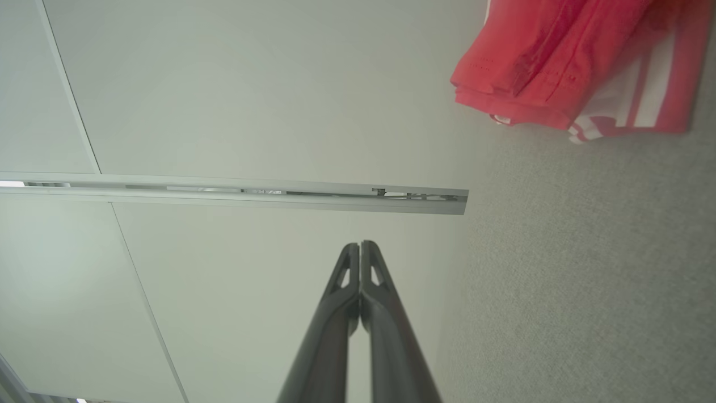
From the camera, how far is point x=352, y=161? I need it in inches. Approximately 28.3 in.
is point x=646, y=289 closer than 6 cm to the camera No.
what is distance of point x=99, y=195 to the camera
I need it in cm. Approximately 76.5 cm.
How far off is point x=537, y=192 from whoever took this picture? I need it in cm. Approximately 23.1 cm.
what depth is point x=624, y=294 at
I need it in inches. Approximately 5.6 in.
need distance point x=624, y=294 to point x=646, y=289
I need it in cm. Approximately 1.3 cm.
